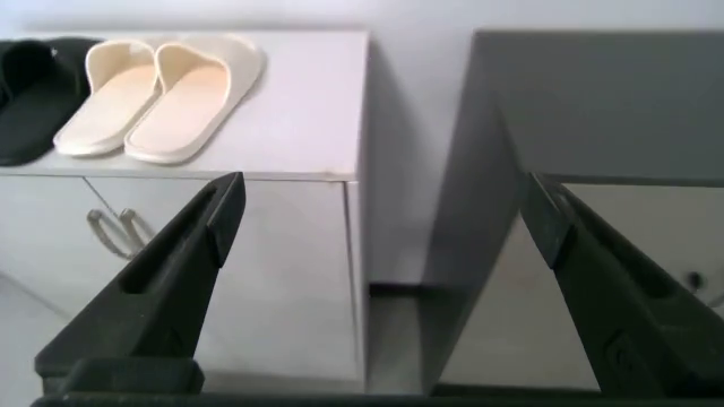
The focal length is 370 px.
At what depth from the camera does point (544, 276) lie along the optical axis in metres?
0.405

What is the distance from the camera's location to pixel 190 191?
1.127ft

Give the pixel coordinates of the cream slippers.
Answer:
(158, 92)
